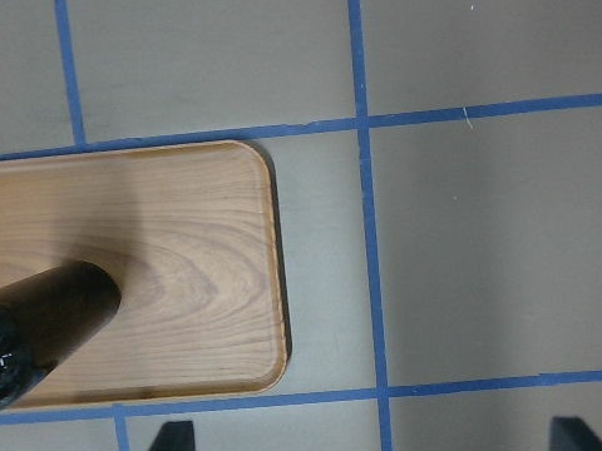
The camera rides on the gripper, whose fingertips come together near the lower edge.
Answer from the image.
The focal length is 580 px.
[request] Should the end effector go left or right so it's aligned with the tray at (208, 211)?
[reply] Left
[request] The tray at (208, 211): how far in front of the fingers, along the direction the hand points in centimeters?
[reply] Approx. 34.7 cm
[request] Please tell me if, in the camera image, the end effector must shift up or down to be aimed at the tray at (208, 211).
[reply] Up
